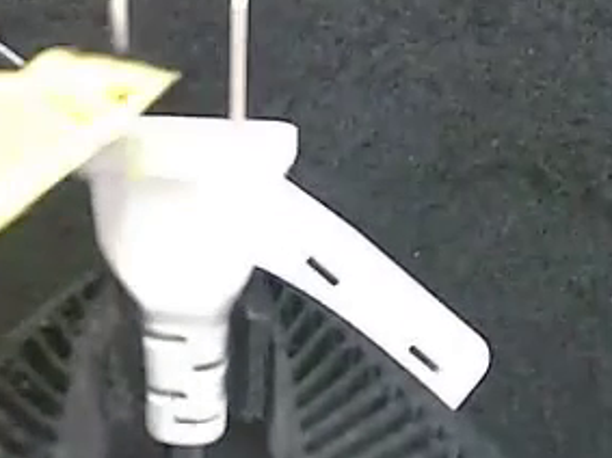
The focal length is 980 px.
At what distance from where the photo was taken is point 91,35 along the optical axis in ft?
0.564

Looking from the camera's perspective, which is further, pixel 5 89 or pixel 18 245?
pixel 18 245

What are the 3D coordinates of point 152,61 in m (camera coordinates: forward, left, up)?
(0.173, 0.028, 0.030)

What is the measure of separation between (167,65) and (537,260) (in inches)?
3.03

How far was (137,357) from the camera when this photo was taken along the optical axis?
0.119 m

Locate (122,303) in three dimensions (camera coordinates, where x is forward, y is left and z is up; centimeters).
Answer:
(12.1, 2.3, -0.9)

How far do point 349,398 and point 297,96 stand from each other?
8.5cm

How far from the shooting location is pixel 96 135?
0.280 ft

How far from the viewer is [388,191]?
0.181 metres

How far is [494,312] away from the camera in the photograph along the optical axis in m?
0.183

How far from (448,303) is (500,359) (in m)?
0.014

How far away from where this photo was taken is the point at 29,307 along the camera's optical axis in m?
0.168

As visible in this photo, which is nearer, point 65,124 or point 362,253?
point 65,124

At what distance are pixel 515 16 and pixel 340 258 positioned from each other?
65 mm

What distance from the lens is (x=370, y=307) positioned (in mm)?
154

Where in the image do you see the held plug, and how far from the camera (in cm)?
[182,206], 11.8 cm

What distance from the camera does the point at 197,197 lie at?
0.387 feet

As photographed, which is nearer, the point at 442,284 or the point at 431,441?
the point at 431,441
